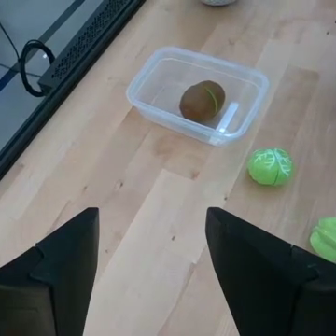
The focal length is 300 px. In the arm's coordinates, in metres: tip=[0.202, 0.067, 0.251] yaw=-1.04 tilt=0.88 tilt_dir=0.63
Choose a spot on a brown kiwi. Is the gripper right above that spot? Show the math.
Brown kiwi: at (201, 101)
Where the gripper would land: (166, 305)
Gap right in the image ≈ 0.065 m
Gap up in the image ≈ 0.245 m
Image right, in the arm's axes = (cos(yaw), sin(yaw)) = (cos(-1.04), sin(-1.04)) = (0.506, -0.862)
Image up, in the arm's axes = (-sin(yaw), cos(yaw)) = (0.862, 0.506)
Move = gap right · image right + gap up · image up = 0.065 · (0.506, -0.862) + 0.245 · (0.862, 0.506) = (0.244, 0.068) m
Target = tip + move = (0.202, 0.067) + (0.244, 0.068) = (0.446, 0.135) m
Distance to move = √(0.244² + 0.068²) = 0.253 m
Lined up (within 0.02 m)? 0.253 ≥ 0.02, so no
